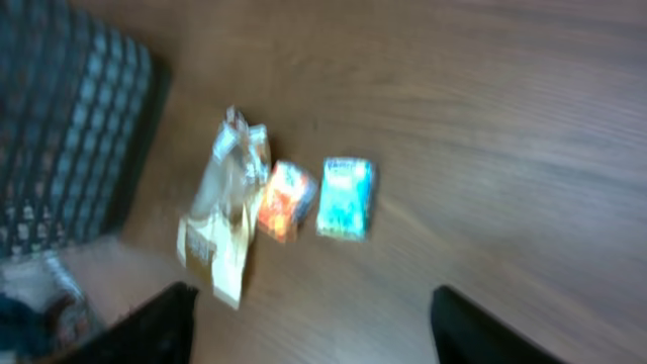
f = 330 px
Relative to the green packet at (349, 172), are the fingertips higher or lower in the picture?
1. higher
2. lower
2.
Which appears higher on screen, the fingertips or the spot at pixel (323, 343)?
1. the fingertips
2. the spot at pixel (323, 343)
1.
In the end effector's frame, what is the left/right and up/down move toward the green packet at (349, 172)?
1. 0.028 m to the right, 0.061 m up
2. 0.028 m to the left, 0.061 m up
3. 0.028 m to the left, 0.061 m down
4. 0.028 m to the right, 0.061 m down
4.
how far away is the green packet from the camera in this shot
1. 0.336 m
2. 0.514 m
1.
